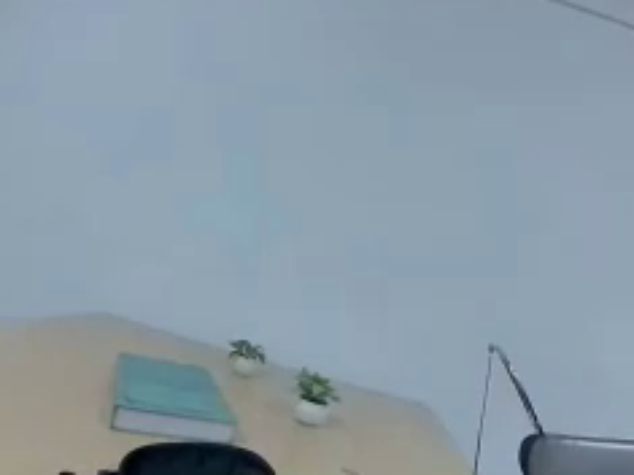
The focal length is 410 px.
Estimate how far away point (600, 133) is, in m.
1.019
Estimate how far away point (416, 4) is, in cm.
114.4
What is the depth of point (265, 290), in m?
1.216
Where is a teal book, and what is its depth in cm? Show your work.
Pixel: (160, 395)
Opposite edges: (116, 392), (224, 402)
Apparent size = √((224 − 116)² + (402 − 392)²) = 108 px
Real size ≈ 16.1 cm
Distance = focal length × real size / apparent size = 410 × 16.1 / 108 = 61.1 cm
